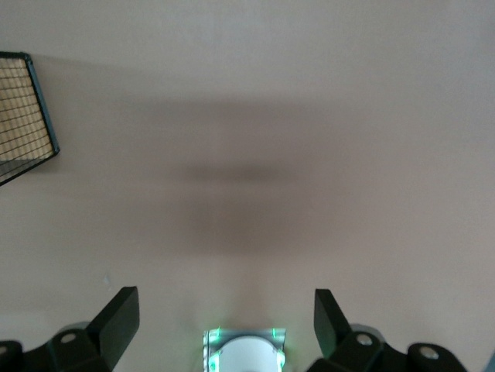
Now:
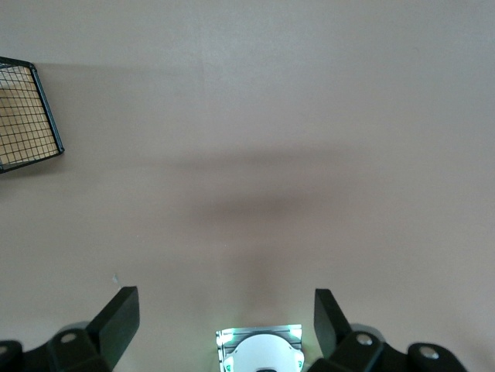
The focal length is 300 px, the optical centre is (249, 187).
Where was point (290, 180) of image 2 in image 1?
[292, 199]
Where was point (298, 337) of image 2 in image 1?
[281, 340]
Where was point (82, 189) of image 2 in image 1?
[77, 191]
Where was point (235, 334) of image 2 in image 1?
[221, 335]
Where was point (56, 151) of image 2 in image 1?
[51, 152]
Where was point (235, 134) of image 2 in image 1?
[243, 151]
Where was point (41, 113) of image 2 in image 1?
[36, 111]
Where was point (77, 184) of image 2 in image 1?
[72, 186]
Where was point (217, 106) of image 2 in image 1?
[228, 121]
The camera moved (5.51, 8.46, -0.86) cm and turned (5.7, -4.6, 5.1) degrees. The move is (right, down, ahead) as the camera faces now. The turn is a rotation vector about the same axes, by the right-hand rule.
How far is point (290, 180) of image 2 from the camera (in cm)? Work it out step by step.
Match in image 1: (292, 199)
Lens distortion: small
With the camera's turn undone = (292, 199) rotated by (-5.7, 4.6, -5.1) degrees = (320, 224)
Disparity in y = 224 - 180 = 44 px
Pixels from centre = 224 - 187 = 37 px
Depth = (focal length × move down - pixels from centre × move ahead) / disparity = (300 × 8.46 - 37 × (-0.86)) / 44 = (2538 - (-31.82)) / 44 = 2569.82 / 44 = 58.4 cm
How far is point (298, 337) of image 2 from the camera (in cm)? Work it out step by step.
Match in image 1: (281, 340)
Lens distortion: small
With the camera's turn undone = (281, 340) rotated by (-5.7, 4.6, -5.1) degrees = (324, 377)
Disparity in y = 377 - 337 = 40 px
Pixels from centre = 377 - 187 = 190 px
Depth = (focal length × move down - pixels from centre × move ahead) / disparity = (300 × 8.46 - 190 × (-0.86)) / 40 = (2538 - (-163.4)) / 40 = 2701.4 / 40 = 67.5 cm
